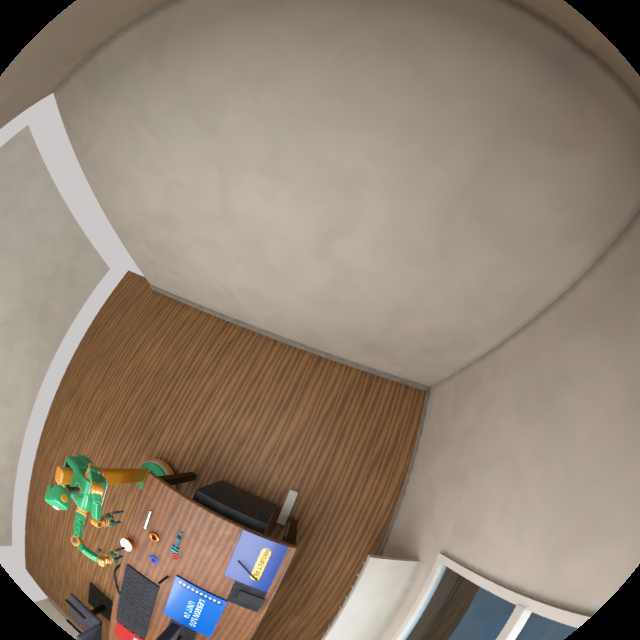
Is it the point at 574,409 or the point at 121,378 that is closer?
the point at 574,409

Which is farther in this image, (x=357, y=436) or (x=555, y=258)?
(x=357, y=436)

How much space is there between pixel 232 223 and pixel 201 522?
1888 millimetres

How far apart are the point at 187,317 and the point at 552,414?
10.664 ft

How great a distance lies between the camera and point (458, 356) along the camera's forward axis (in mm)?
1635

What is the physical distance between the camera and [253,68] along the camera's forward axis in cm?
52.1

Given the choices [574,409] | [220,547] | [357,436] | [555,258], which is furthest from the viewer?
[357,436]

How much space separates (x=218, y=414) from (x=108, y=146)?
2466 mm

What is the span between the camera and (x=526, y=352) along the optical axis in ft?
3.343

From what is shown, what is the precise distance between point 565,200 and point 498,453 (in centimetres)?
126.2

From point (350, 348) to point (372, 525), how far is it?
1724 mm

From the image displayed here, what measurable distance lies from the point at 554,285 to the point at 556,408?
596mm

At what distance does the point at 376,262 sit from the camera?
3.947 feet

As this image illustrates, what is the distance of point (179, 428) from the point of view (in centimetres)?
195.1

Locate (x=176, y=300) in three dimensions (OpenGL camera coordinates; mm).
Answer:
(-1795, 244, -2665)

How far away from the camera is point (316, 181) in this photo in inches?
36.24

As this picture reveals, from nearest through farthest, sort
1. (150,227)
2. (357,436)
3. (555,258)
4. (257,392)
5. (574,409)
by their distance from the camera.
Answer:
(574,409) → (555,258) → (150,227) → (357,436) → (257,392)

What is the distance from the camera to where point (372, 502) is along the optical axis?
175.0 cm

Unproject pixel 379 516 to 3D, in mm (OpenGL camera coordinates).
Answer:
(549, -1812, -1676)

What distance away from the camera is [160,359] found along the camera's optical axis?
2279mm

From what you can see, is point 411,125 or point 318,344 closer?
point 411,125

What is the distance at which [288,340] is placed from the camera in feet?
7.965

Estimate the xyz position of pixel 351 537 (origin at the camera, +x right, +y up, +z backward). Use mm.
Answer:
(286, -1975, -1564)
